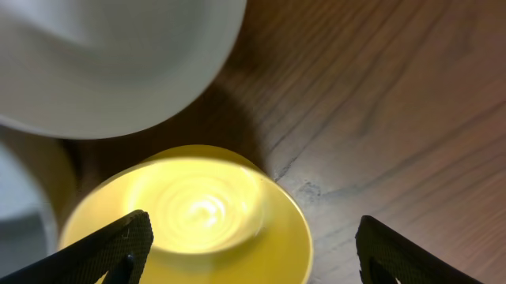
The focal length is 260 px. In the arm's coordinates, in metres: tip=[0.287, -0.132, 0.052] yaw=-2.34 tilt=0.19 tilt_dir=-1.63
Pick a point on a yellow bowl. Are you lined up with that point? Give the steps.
Yellow bowl: at (255, 248)
Spot straight below the gripper: (235, 166)
Error right in the picture ≈ 0.012 m
Error up in the picture ≈ -0.059 m
Picture right, in the arm's axes = (cos(yaw), sin(yaw)) = (cos(-2.34), sin(-2.34)) = (-0.696, -0.718)
Picture up, in the arm's axes = (-sin(yaw), cos(yaw)) = (0.718, -0.696)
Move = error right * picture right + error up * picture up = 0.012 * (-0.696, -0.718) + (-0.059) * (0.718, -0.696) = (-0.051, 0.032) m
Goal = tip + move = (0.287, -0.132) + (-0.051, 0.032) = (0.236, -0.100) m
Distance to move = sqrt((-0.051)^2 + 0.032^2) = 0.060 m
Lined up (within 0.02 m)? 0.060 >= 0.02, so no
